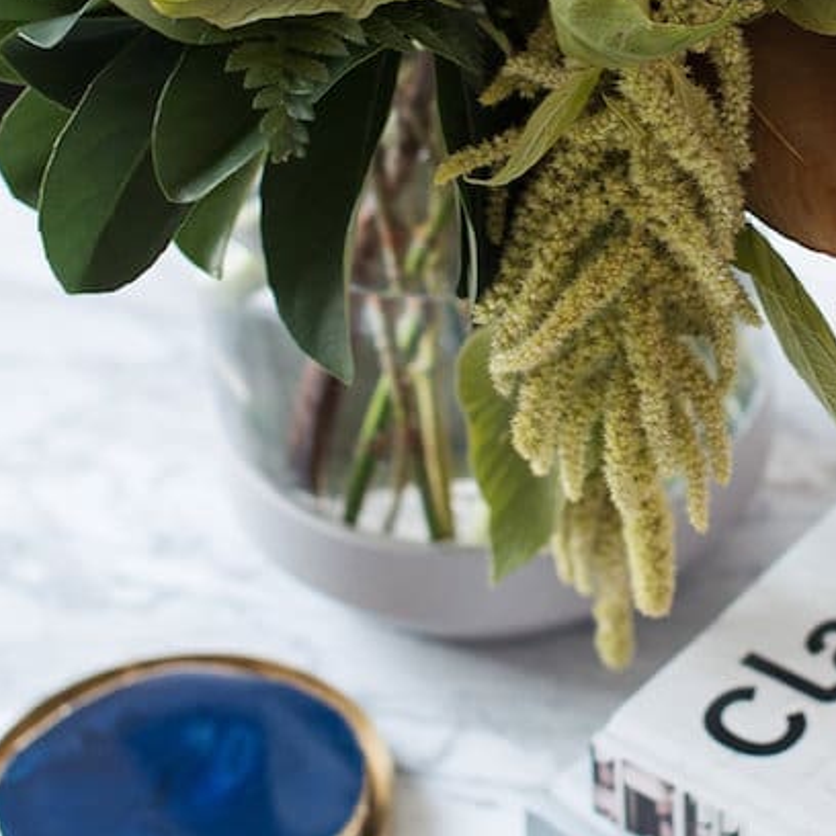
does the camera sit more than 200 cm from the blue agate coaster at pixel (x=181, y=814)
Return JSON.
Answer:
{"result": false}
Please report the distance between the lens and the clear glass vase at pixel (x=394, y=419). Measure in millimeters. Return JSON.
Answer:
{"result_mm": 1106}
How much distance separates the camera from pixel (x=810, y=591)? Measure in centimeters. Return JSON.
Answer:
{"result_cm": 107.2}
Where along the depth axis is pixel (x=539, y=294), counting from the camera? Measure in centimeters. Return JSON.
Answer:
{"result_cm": 92.7}
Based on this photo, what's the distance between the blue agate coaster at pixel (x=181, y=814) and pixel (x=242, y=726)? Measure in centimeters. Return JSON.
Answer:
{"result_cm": 3.1}
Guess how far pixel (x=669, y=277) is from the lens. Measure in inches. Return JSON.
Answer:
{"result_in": 36.5}
